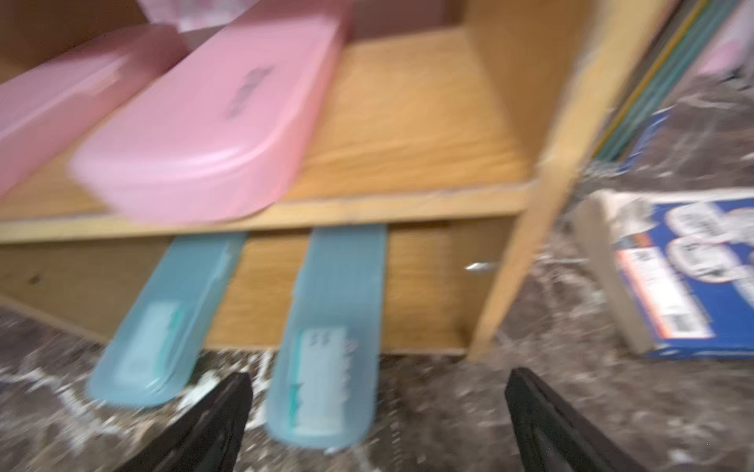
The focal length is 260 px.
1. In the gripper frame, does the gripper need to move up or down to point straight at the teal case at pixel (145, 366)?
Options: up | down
down
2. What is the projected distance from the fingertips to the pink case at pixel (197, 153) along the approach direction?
1.8 cm.
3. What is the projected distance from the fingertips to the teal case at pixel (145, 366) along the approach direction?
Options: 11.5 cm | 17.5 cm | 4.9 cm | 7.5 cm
7.5 cm
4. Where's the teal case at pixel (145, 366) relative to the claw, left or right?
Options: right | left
left
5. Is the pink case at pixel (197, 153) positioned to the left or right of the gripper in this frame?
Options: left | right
left
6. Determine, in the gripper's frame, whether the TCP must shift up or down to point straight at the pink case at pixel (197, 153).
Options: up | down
up
